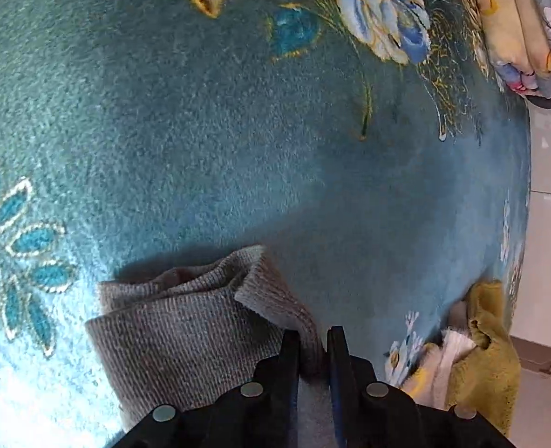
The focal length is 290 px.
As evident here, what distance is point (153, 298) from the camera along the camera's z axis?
11.4 centimetres

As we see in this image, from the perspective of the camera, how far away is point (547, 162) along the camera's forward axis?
0.959m

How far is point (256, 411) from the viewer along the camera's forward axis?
0.066 metres

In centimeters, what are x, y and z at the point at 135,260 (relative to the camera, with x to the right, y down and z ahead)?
(-6.7, 1.5, 12.3)

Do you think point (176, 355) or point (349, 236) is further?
point (349, 236)

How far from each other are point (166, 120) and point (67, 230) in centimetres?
6.9

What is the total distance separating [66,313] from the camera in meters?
0.099

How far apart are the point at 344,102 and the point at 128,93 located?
16.6 centimetres

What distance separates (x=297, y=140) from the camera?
0.188 metres

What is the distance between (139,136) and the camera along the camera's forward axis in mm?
120

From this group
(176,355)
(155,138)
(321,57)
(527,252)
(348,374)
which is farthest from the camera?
(527,252)

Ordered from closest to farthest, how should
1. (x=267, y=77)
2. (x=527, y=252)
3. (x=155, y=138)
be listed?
(x=155, y=138) < (x=267, y=77) < (x=527, y=252)

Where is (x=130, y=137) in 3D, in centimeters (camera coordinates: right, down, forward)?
(-6.8, -4.1, 11.7)

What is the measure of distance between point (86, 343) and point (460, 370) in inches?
17.29

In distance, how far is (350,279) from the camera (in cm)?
23.0

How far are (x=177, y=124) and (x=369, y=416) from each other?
5.70 inches

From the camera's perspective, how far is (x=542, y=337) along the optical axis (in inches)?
45.70

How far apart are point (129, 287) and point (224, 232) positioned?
0.061 m

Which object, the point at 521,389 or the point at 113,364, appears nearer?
the point at 113,364

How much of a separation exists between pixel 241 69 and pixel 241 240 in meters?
0.103

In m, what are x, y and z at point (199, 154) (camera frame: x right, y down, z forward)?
(-0.040, -0.037, 0.143)

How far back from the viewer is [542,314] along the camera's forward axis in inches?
45.34

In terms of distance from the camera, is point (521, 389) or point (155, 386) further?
point (521, 389)
